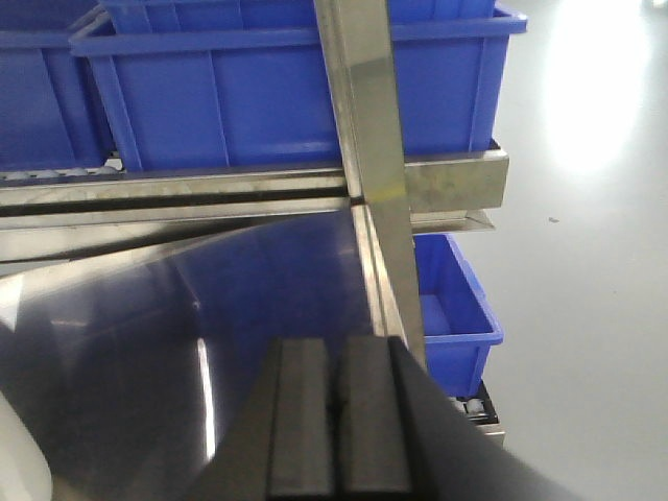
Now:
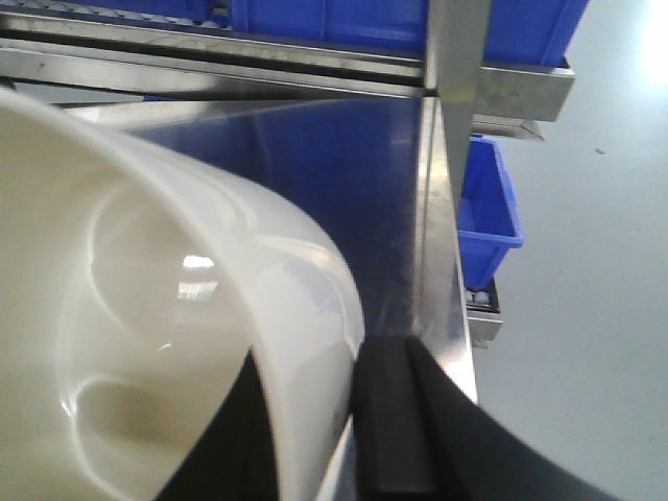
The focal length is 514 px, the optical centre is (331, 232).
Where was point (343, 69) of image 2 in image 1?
[258, 192]
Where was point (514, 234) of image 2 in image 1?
[491, 329]
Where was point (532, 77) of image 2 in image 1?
[464, 165]
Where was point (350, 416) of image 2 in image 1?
on the gripper
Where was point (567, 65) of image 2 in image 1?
[497, 146]
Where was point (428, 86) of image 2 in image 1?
[353, 193]
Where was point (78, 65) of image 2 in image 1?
out of view
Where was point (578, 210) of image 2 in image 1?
[549, 283]
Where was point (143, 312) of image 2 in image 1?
out of view
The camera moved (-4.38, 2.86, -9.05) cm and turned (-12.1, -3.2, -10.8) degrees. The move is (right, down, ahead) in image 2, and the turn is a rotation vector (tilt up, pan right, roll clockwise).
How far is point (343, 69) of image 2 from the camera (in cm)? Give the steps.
In image 1: (258, 192)
Lens distortion: small
With the camera's turn undone = (258, 192) rotated by (12.1, 3.2, 10.8) degrees = (304, 69)
Parallax in x = 304 − 343 = -39 px
Pixels from centre = 304 − 331 = -27 px
Depth = (focal length × move right − pixels from centre × move ahead) / parallax = (514 × (-4.38) − (-27) × (-9.05)) / (-39) = (-2251.32 − 244.35) / (-39) = -2495.67 / (-39) = 64.0 cm
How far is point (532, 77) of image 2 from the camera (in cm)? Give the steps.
In image 1: (464, 165)
Lens distortion: small
With the camera's turn undone = (464, 165) rotated by (12.1, 3.2, 10.8) degrees = (524, 80)
Parallax in x = 524 − 532 = -8 px, too small to triangulate
Estimated depth ≈ 62.9 cm
